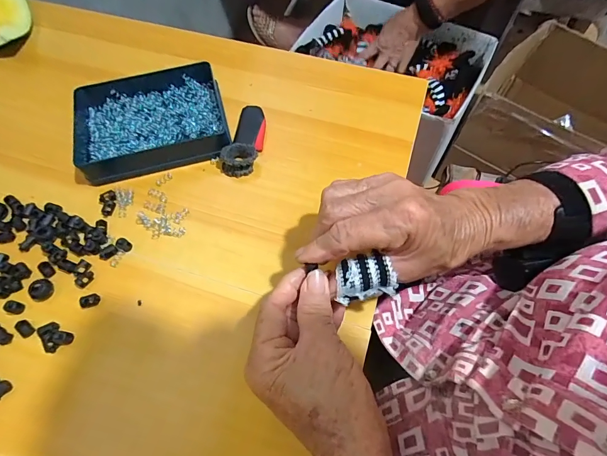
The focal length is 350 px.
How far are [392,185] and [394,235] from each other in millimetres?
35

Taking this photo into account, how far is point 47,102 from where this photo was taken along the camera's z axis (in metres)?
0.41

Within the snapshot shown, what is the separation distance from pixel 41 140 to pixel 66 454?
12.21 inches

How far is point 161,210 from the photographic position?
34.1 centimetres

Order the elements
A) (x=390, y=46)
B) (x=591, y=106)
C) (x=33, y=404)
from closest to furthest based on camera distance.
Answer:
(x=33, y=404)
(x=390, y=46)
(x=591, y=106)

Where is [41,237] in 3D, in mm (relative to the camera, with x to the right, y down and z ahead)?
(-238, 9, 319)

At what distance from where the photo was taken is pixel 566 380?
177 millimetres

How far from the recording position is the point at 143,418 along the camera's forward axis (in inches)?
10.45

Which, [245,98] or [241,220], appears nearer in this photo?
[241,220]

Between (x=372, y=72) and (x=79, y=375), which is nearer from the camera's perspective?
(x=79, y=375)

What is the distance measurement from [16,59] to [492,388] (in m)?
0.61

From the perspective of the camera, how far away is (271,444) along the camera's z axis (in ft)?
0.86

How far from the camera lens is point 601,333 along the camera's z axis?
0.18m

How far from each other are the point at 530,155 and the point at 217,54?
0.65m

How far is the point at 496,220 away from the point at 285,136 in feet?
0.72

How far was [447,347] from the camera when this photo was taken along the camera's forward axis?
275 mm

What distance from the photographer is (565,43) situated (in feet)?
2.57

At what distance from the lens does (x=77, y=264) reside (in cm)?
31.5

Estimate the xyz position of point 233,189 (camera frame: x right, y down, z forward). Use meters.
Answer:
(-0.069, -0.038, 0.350)

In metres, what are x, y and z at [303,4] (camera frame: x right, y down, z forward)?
(0.000, -0.750, 1.182)

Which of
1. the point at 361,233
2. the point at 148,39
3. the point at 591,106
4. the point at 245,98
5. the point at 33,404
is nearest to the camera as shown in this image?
the point at 361,233

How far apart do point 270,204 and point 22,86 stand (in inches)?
13.47

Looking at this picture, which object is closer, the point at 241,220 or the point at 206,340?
the point at 206,340
